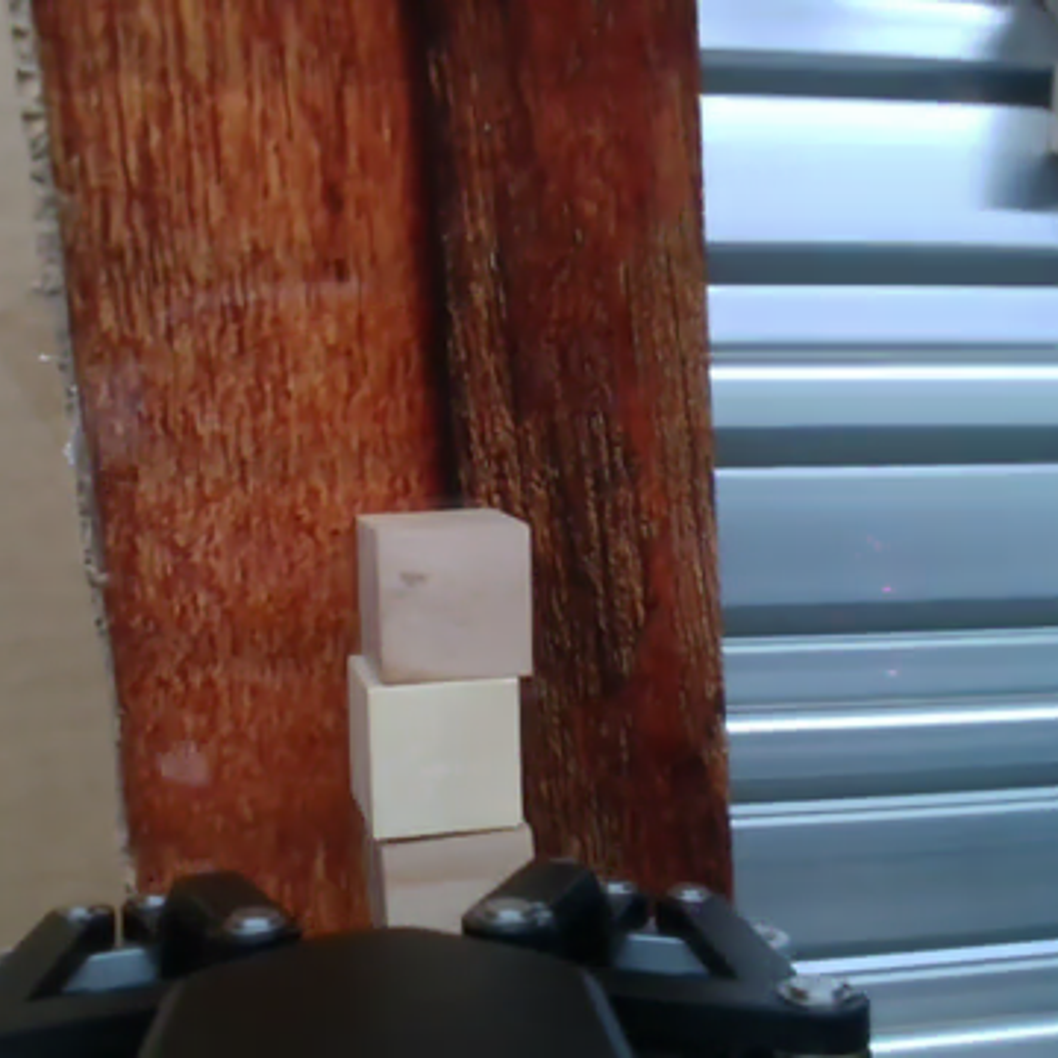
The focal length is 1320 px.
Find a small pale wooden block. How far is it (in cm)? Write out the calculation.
Location: (433, 730)
Opposite edges: (436, 683), (436, 833)
Size in pixels = 833 − 683 = 150 px
Physical size ≈ 2.9 cm
Depth = focal length × physical size / size in pixels = 1320 × 2.9 / 150 = 25.5 cm
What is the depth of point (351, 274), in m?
0.271
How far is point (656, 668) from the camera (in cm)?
29.3
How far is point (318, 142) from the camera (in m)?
0.267
